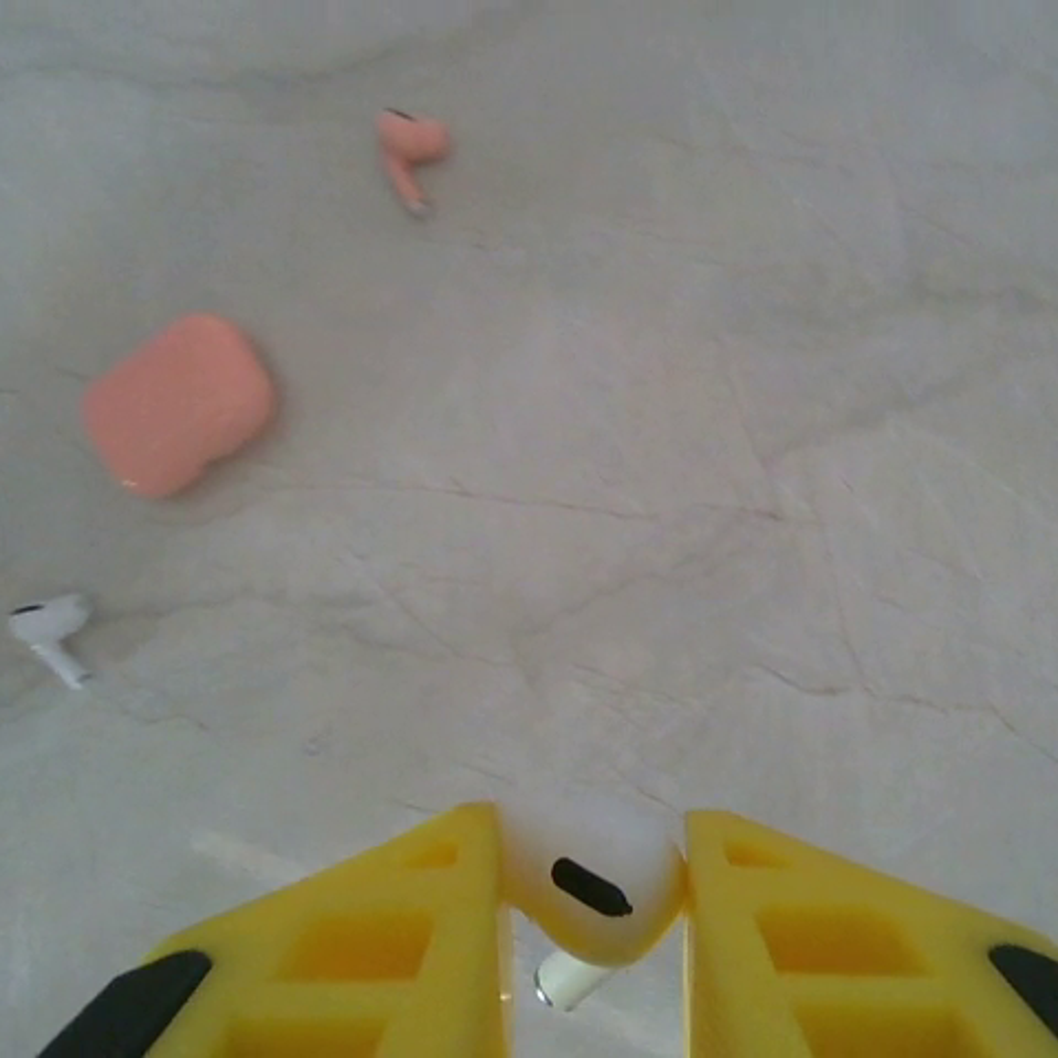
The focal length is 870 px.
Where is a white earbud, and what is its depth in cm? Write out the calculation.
Position in the image: (40, 622)
Opposite edges: (39, 656), (87, 604)
Span in the image = sqrt((87 - 39)^2 + (656 - 604)^2) = 71 px
Physical span: about 2.4 cm
Depth = focal length * physical span / span in the image = 870 * 2.4 / 71 = 29.4 cm
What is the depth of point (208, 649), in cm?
28.2
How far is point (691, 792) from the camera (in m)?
0.258
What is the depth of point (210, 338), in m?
0.273
